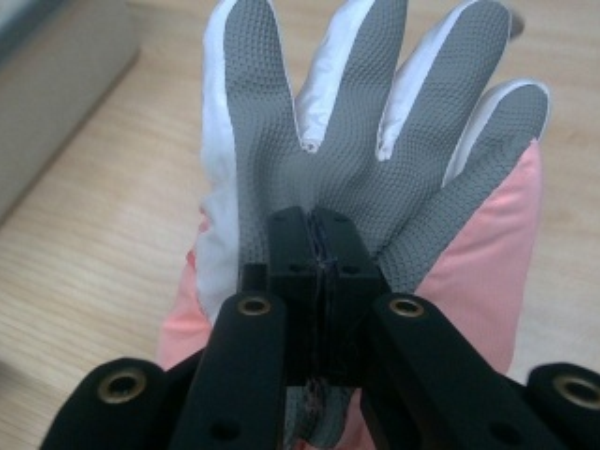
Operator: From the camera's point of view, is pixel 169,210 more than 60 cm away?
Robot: No
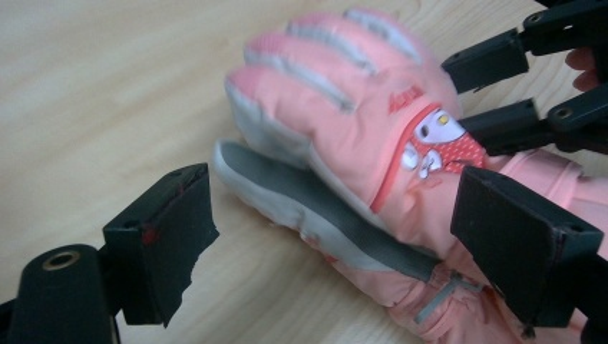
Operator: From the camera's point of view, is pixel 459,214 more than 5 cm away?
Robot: Yes
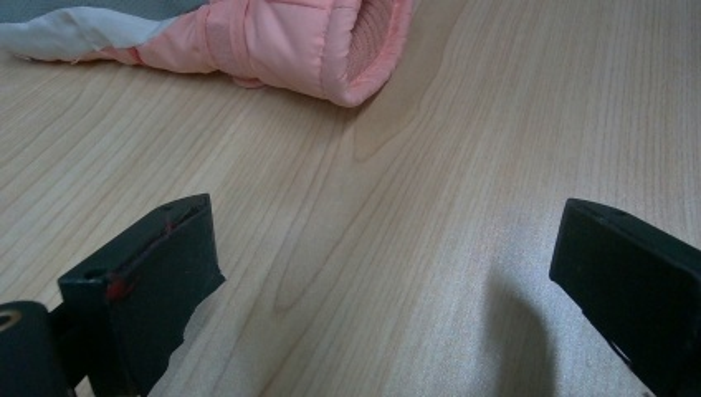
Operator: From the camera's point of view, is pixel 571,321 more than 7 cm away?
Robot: Yes
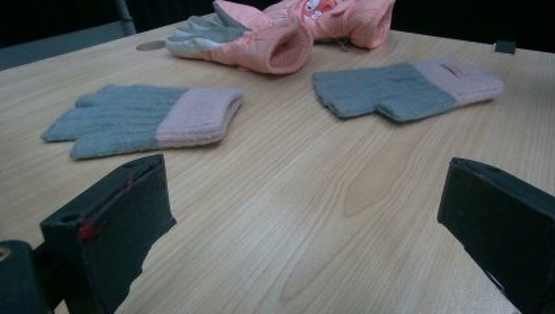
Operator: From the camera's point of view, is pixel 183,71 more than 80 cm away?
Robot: No
